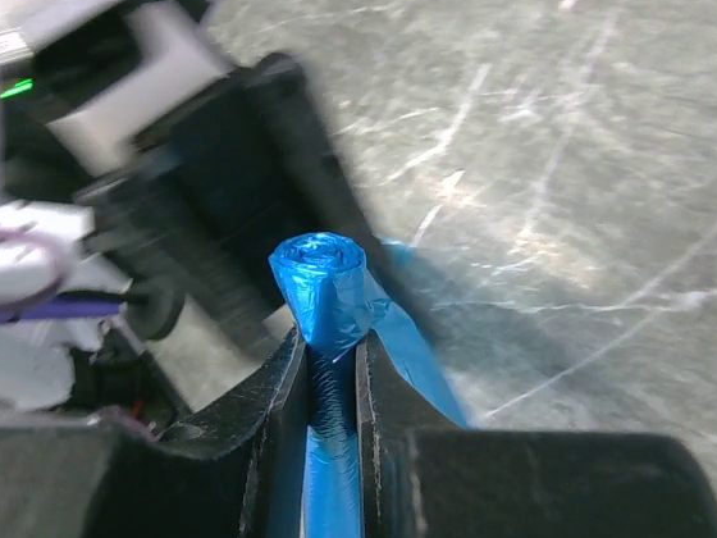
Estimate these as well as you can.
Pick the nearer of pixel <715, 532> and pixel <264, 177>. Pixel <715, 532>.
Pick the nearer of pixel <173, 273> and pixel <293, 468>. Pixel <293, 468>.
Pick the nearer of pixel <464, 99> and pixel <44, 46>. Pixel <44, 46>.
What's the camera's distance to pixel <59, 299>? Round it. About 62 cm.
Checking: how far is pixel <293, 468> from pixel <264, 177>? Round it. About 14 cm.
